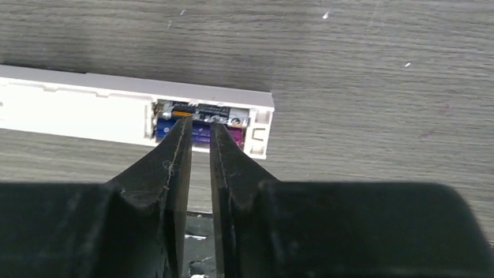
* **viewer distance to the battery at (207, 114):** 16.7 cm
* **the battery at (207, 114) left/right from fingers:** 0.4 cm right
